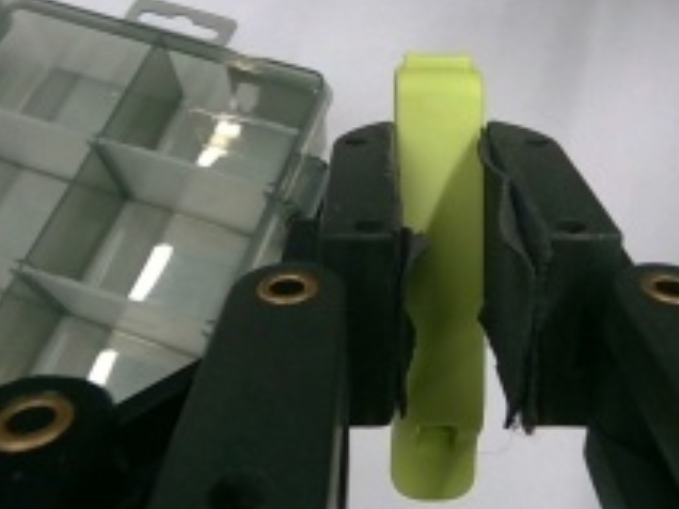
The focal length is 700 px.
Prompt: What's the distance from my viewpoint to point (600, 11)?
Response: 31 cm.

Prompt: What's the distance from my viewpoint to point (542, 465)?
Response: 23 cm.

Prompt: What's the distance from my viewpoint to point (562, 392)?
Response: 8 cm.

